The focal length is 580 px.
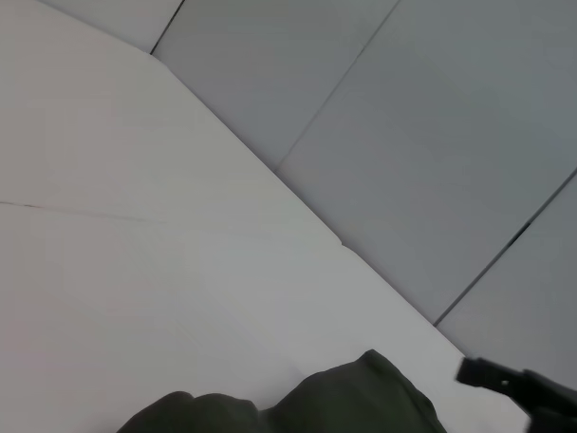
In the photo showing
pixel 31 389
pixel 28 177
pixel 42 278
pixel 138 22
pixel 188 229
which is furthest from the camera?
pixel 138 22

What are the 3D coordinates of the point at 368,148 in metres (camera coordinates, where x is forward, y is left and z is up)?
(0.928, -0.128, 0.109)

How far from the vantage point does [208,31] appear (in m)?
1.08

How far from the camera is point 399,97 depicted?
90.6 cm

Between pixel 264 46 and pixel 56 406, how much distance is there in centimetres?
84.0

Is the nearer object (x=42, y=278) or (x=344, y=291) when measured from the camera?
(x=42, y=278)

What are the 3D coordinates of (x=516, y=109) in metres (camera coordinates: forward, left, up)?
(0.822, -0.320, 0.150)

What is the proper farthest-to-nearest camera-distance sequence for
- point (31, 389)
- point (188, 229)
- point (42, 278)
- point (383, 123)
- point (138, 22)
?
point (138, 22)
point (383, 123)
point (188, 229)
point (42, 278)
point (31, 389)

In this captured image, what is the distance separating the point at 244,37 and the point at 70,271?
2.460ft

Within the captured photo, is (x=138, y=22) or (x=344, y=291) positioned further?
(x=138, y=22)

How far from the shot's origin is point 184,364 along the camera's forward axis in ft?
1.27

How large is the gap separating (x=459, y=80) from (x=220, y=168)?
37.5 cm

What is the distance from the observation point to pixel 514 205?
0.82m

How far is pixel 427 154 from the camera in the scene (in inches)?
34.69

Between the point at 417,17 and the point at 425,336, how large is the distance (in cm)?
48.0

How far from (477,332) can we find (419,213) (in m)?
0.19

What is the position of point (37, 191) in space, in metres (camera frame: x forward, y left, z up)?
(0.453, 0.196, 0.020)

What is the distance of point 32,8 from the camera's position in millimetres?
893

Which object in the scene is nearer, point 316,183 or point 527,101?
point 527,101

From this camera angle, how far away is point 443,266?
86.3cm

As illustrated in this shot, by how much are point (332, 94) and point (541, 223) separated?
1.251 ft

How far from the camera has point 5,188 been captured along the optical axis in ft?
1.40

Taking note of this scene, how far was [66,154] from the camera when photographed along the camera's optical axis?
0.54m
